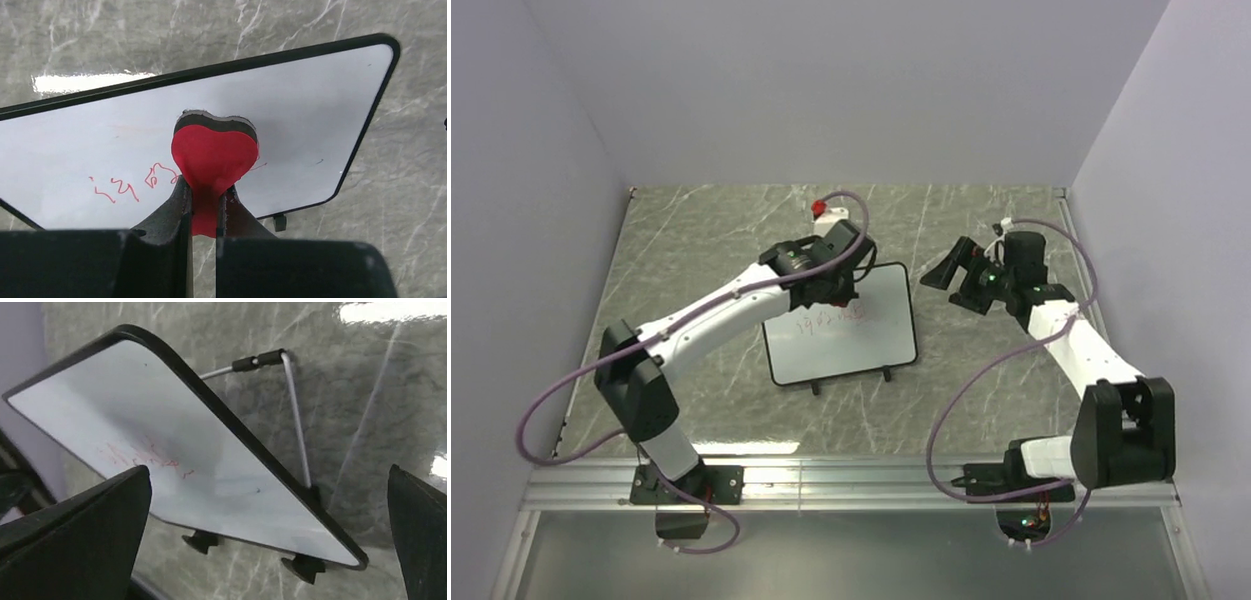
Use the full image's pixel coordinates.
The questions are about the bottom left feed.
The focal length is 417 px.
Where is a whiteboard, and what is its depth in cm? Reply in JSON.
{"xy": [147, 427], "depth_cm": 25.0}
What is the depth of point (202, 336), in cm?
40.0
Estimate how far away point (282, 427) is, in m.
0.342
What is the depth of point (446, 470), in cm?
24.9
